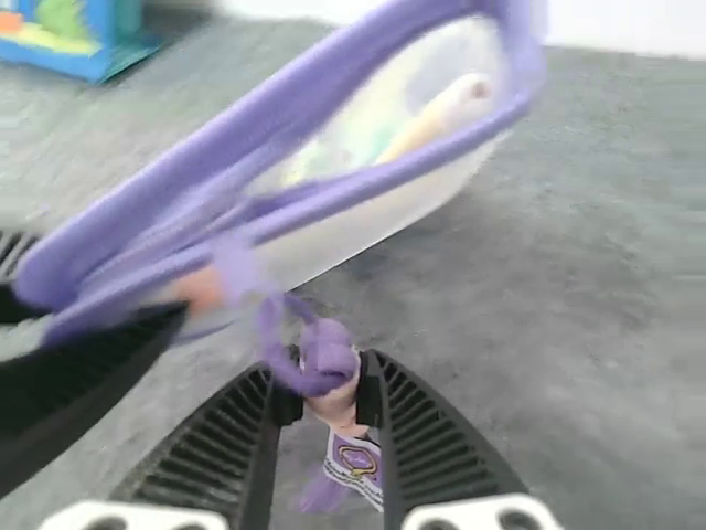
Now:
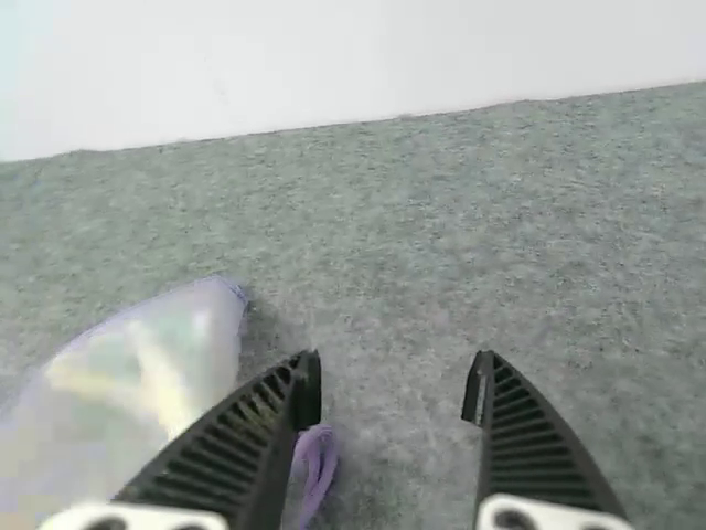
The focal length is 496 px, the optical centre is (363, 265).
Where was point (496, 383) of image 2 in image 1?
on the gripper
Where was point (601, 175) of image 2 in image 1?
out of view
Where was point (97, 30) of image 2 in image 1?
out of view
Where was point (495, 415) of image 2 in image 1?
on the gripper
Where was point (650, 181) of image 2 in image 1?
out of view
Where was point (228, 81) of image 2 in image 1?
out of view
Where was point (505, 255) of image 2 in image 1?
out of view
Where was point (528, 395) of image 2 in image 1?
on the gripper
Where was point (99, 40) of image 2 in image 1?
out of view
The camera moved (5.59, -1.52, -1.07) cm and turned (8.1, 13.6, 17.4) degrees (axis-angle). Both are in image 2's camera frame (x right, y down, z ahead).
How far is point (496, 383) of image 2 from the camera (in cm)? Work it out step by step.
In image 1: it moves with the camera, so can't triangulate
Estimated depth ~ 10.8 cm
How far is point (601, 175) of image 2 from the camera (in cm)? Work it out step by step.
In image 1: out of view, so can't triangulate
Estimated depth ~ 36.1 cm
